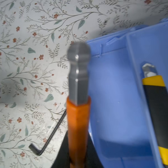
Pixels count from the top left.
Operator: The yellow-and-black utility knife seen at x=163, y=116 is less than 20 cm from camera, true?
Robot: yes
Operator: Quick one: depth of the surface at x=28, y=90? Give it in cm. Tell me briefly.
Robot: I'd say 29 cm.
Operator: Compute the norm of the vector from the yellow-and-black utility knife seen at x=163, y=116 to the surface at x=35, y=57. Give it in cm. Tell me briefly.
Robot: roughly 34 cm
Operator: From the surface at x=152, y=50, how far is the surface at x=67, y=75? Give it in cm. Tell me briefly.
Robot: Approximately 20 cm.
Operator: Out of the surface at x=100, y=92 and the surface at x=152, y=50, which one is the farther away? Tell me briefly.
Robot: The surface at x=100, y=92 is further away.
Operator: Give an estimate of the distance between the surface at x=100, y=92 and the surface at x=28, y=90. Give it in cm. Tell me briefly.
Robot: Estimated: 22 cm.
